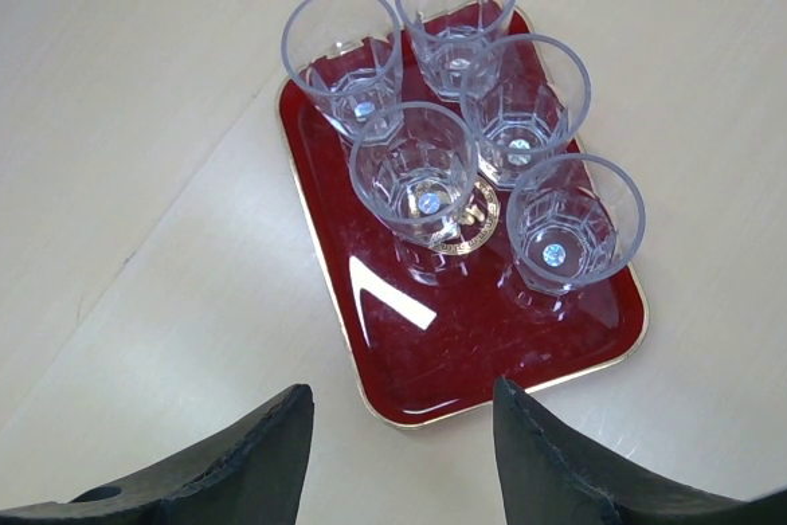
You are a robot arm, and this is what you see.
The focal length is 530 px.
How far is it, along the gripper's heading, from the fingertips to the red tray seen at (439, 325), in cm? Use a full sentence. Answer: The fingertips would draw even with the red tray seen at (439, 325) after a forward move of 12.3 centimeters.
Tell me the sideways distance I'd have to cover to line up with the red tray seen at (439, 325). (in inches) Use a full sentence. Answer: The side offset from the fingertips to the red tray seen at (439, 325) works out to 0.7 inches right.
